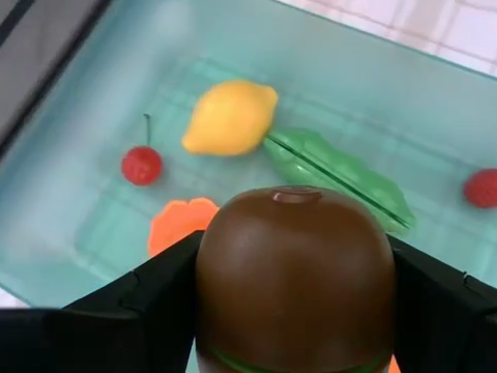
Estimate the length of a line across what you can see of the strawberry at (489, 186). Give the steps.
Real size ≈ 2.2 cm
Edge pixels: (488, 169), (491, 207)
Size in pixels = √((491 - 488)² + (207 - 169)²) = 38 px
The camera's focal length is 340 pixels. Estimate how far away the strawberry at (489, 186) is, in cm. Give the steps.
Distance from the camera = focal length · real size / size in pixels = 340 · 2.2 / 38 = 19.7 cm
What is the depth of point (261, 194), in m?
0.084
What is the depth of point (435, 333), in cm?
7.1
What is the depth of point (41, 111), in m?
0.240
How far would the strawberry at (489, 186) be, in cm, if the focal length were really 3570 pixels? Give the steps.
Distance from the camera = focal length · real size / size in pixels = 3570 · 2.2 / 38 = 206.7 cm
